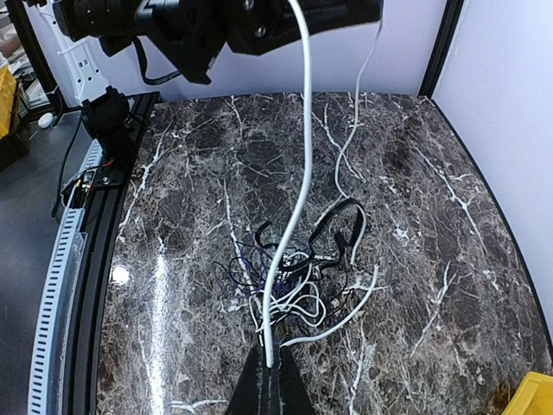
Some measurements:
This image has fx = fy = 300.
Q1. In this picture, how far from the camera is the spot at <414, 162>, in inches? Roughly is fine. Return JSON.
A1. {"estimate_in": 21}

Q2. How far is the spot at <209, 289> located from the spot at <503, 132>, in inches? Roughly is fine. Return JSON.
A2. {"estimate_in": 24}

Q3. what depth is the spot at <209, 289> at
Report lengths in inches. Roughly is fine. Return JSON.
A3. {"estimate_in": 15}

